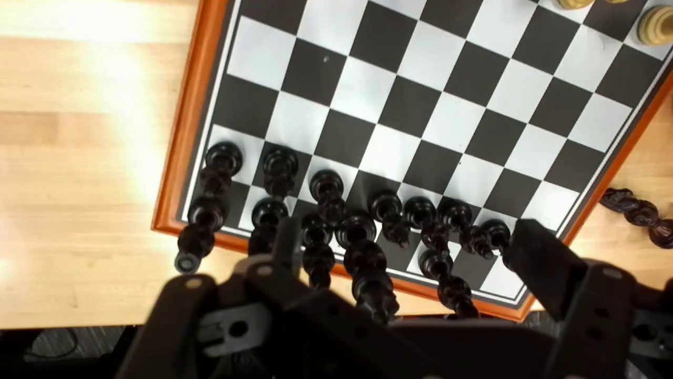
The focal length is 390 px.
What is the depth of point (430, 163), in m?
0.323
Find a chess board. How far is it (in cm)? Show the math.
Pixel: (480, 101)
Opposite edges: (175, 125), (645, 125)
Span in the image = 645 - 175 = 470 px
True span ≈ 38.5 cm
Distance = focal length × true span / span in the image = 390 × 38.5 / 470 = 31.9 cm
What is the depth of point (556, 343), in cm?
7.9
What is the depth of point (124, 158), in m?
0.314
